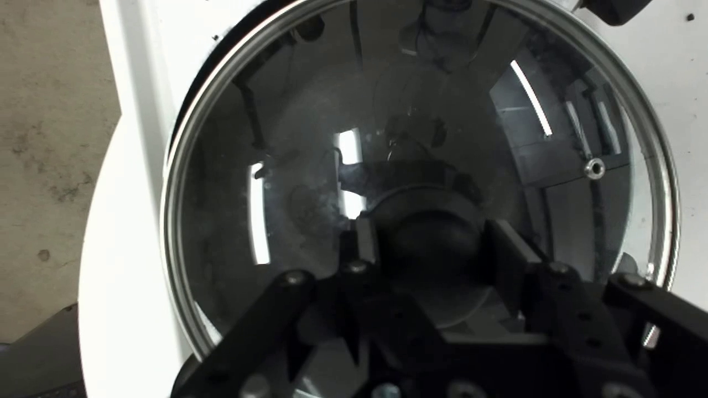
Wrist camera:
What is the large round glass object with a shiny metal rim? It is a glass pot lid.
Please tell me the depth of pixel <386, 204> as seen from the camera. I'd estimate 16.8 centimetres.
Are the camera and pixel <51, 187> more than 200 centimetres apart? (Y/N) N.
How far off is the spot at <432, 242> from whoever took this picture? Close to 15.2 centimetres.
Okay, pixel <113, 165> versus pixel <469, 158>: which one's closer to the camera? Pixel <469, 158>, it seems.
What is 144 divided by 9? 16
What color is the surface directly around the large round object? The surface around it is white.
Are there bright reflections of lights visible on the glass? Yes, there are.
